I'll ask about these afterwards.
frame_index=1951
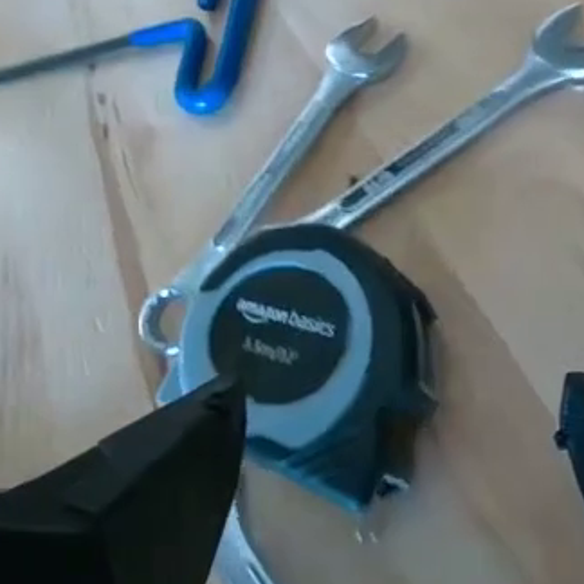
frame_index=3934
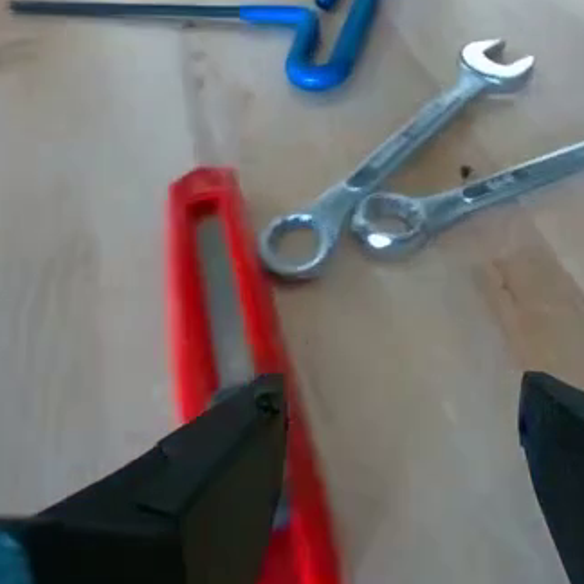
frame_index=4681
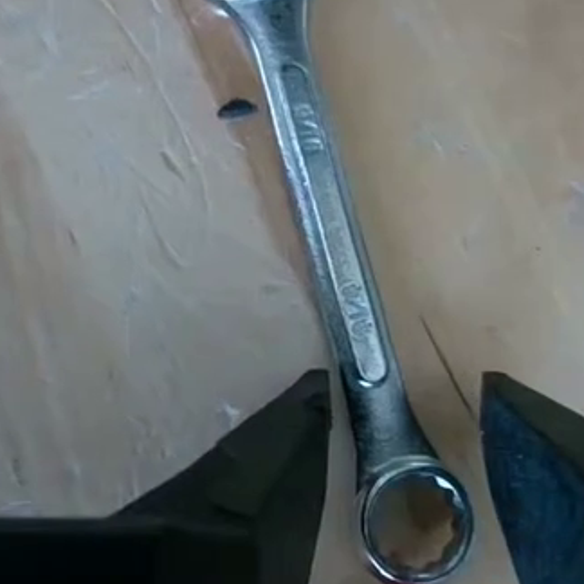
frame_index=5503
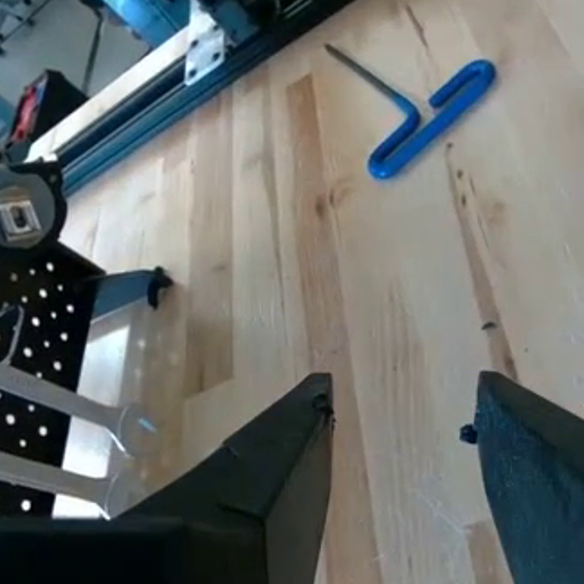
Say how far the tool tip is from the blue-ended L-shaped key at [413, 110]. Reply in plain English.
Estimated at 33 centimeters.
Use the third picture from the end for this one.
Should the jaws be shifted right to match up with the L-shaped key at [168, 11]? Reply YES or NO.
NO.
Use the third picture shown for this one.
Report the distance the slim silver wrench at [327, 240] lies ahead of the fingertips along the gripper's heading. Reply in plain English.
The slim silver wrench at [327, 240]: 1 centimeter.
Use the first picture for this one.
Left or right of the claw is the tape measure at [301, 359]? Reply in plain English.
I'm going with left.
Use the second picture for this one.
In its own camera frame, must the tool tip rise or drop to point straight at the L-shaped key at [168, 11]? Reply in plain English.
It's up.
